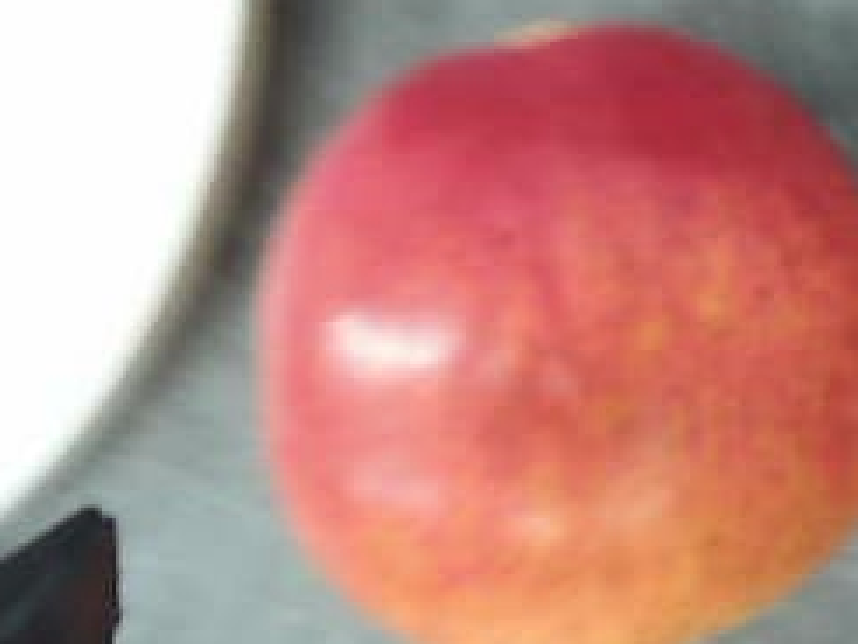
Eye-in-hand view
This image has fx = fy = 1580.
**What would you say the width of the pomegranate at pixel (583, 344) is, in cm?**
It's about 7.3 centimetres across.

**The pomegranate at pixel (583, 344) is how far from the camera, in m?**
The depth is 0.160 metres.

